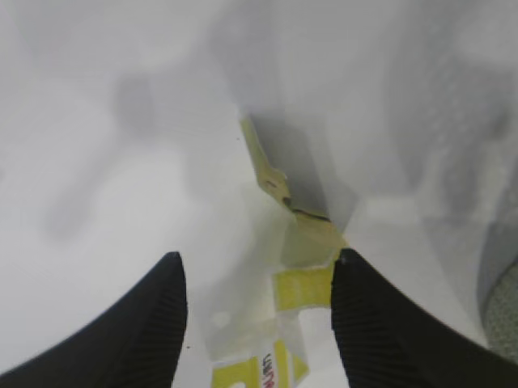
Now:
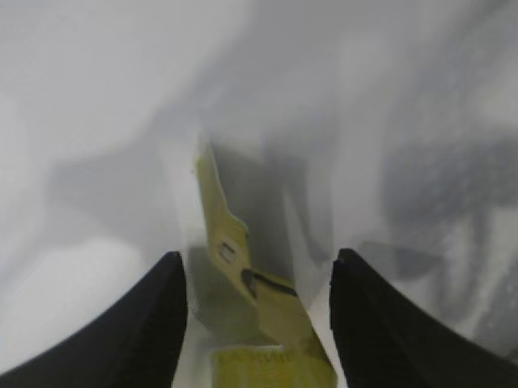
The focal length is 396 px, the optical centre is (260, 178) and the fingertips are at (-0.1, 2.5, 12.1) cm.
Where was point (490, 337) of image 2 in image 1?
[500, 242]
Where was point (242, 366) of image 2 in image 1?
[295, 278]
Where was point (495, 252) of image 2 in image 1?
[495, 168]
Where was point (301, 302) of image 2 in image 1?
[334, 227]
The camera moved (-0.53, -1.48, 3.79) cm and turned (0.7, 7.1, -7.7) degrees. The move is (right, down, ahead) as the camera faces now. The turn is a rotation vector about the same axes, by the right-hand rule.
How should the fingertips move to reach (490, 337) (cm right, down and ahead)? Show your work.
In image 1: (500, 242)
Lens distortion: small
Corrected for the turn = (500, 242) rotated by (-0.7, -7.1, 7.7) degrees = (428, 269)
Disparity in y = 269 - 337 = -68 px
Pixels from centre = 269 - 178 = 91 px
Depth = (focal length * move down - pixels from centre * move ahead) / disparity = (396 * (-1.48) - 91 * 3.79) / (-68) = (-586.08 - 344.89) / (-68) = -930.97 / (-68) = 13.7 cm
Right of the camera = (x - centre x) * depth / focal length = (490 - 260) * 13.7 / 396 = 8.0 cm
Down from the camera = (y - centre y) * depth / focal length = (337 - 178) * 13.7 / 396 = 5.5 cm
From the fingertips = (right, down, depth) - fingertips = (8.0, 5.5, 13.7) - (-0.1, 2.5, 12.1) = (8.1, 3.0, 1.6) cm
Between the fingers? no
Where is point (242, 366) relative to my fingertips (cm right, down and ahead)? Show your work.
In image 1: (295, 278)
Lens distortion: small
Corrected for the turn = (295, 278) rotated by (-0.7, -7.1, 7.7) degrees = (232, 284)
Disparity in y = 284 - 366 = -82 px
Pixels from centre = 284 - 178 = 106 px
Depth = (focal length * move down - pixels from centre * move ahead) / disparity = (396 * (-1.48) - 106 * 3.79) / (-82) = (-586.08 - 401.74) / (-82) = -987.82 / (-82) = 12.0 cm
Right of the camera = (x - centre x) * depth / focal length = (242 - 260) * 12.0 / 396 = -0.5 cm
Down from the camera = (y - centre y) * depth / focal length = (366 - 178) * 12.0 / 396 = 5.7 cm
From the fingertips = (right, down, depth) - fingertips = (-0.5, 5.7, 12.0) - (-0.1, 2.5, 12.1) = (-0.4, 3.2, -0.1) cm
Between the fingers? no
